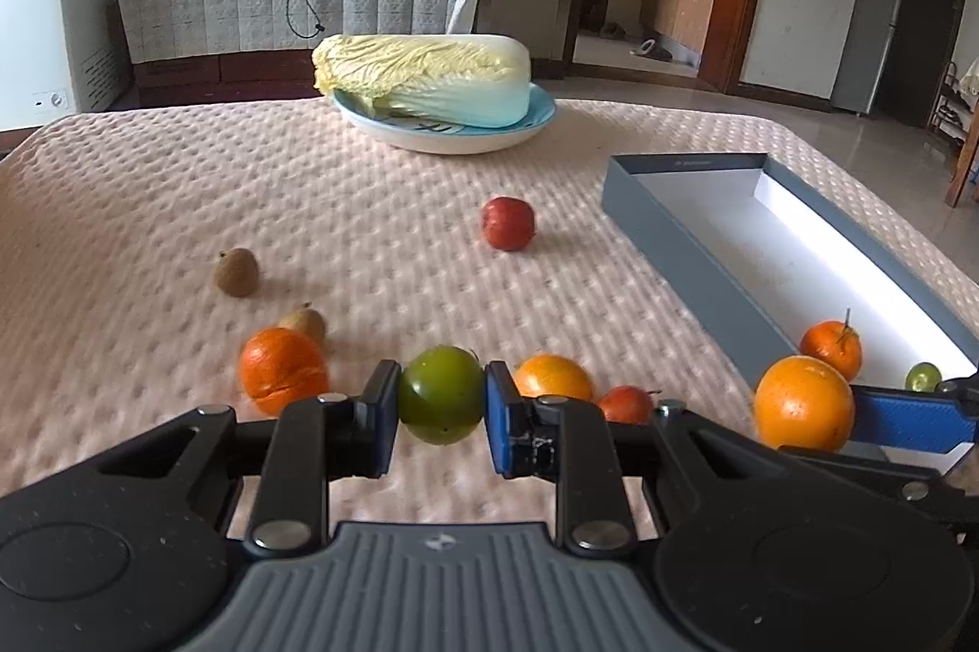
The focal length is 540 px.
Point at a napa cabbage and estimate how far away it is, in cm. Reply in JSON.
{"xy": [423, 77], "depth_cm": 44.4}
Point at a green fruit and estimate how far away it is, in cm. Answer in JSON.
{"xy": [443, 406], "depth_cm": 13.4}
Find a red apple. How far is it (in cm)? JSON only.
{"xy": [508, 223], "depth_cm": 32.5}
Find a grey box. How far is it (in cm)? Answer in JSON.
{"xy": [676, 243], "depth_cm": 30.4}
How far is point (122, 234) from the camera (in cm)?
31.8
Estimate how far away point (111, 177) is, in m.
0.377
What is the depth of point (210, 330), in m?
0.259
